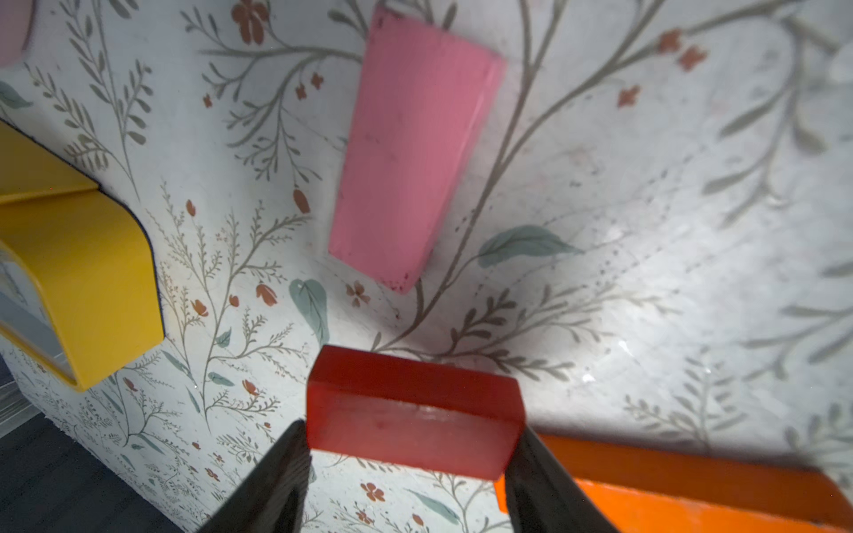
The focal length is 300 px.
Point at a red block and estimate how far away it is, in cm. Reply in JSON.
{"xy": [392, 409], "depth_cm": 8.1}
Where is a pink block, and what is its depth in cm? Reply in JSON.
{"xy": [431, 78], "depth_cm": 6.4}
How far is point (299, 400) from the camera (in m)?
0.173
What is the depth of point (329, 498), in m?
0.215
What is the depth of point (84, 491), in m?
0.451
